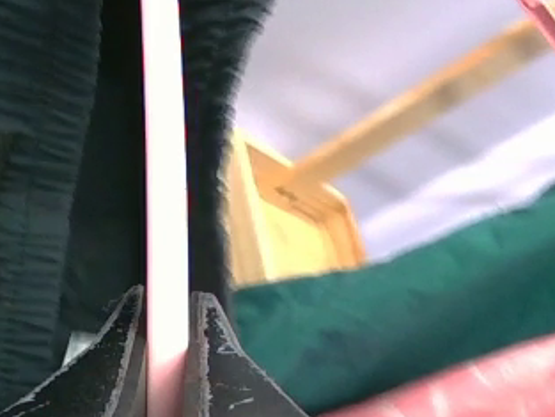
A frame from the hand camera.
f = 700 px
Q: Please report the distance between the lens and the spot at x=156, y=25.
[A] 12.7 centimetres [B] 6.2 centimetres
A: A
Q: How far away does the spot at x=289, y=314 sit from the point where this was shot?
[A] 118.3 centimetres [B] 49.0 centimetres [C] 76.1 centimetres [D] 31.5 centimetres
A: B
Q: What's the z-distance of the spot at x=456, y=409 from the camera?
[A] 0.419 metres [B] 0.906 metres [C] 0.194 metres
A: A
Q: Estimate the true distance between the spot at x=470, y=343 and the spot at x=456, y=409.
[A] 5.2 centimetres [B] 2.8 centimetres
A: A
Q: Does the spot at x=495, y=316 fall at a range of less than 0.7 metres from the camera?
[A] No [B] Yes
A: B
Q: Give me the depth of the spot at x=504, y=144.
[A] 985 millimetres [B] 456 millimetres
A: A
